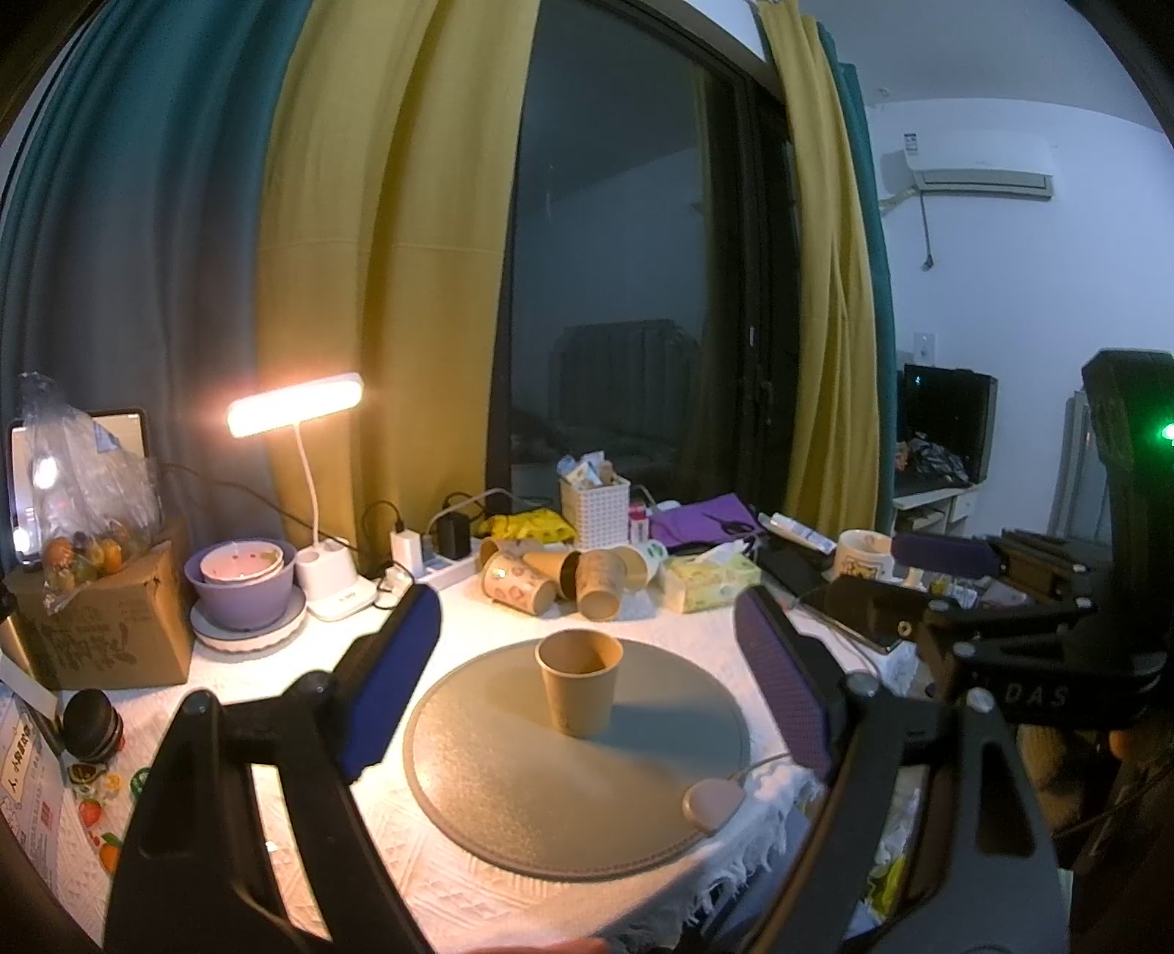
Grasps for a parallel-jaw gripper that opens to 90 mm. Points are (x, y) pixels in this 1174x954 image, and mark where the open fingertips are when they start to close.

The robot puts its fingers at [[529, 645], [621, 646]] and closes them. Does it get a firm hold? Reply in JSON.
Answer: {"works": false, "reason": "slips"}

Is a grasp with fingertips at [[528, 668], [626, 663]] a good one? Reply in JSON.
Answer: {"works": true}

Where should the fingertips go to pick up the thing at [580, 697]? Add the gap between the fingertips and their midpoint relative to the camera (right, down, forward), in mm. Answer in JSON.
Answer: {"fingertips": [[528, 674], [630, 675]], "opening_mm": 90, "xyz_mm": [-5, 177, 368]}

